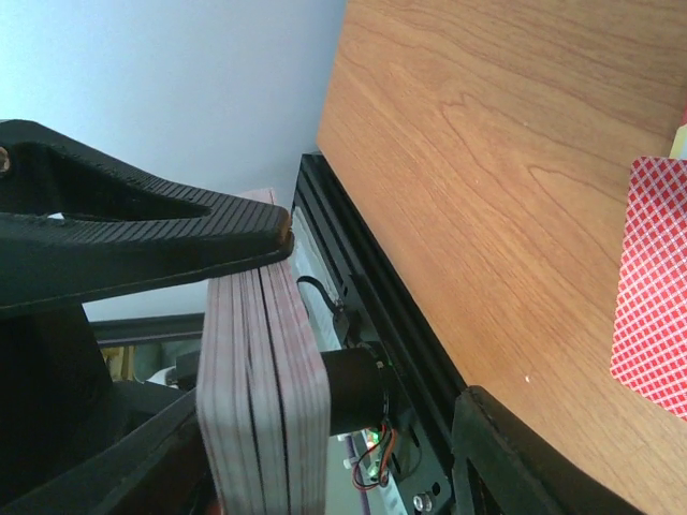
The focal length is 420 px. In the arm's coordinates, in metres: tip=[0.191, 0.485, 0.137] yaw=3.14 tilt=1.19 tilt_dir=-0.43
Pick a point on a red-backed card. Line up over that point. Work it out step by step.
Red-backed card: pixel (649, 337)
Where the gripper would land: (667, 351)
Error right in the picture ≈ -0.006 m
Error up in the picture ≈ 0.004 m
Picture right, in the arm's axes = (cos(yaw), sin(yaw)) = (cos(3.14), sin(3.14)) = (-1.000, 0.002)
Picture up, in the arm's axes = (-sin(yaw), cos(yaw)) = (-0.002, -1.000)
Move = error right * picture right + error up * picture up = -0.006 * (-1.000, 0.002) + 0.004 * (-0.002, -1.000) = (0.006, -0.004) m
Goal = tip + move = (0.191, 0.485) + (0.006, -0.004) = (0.197, 0.481) m
Distance to move = sqrt(0.006^2 + (-0.004)^2) = 0.007 m
Already lined up (within 0.02 m)? 0.007 < 0.02, so yes
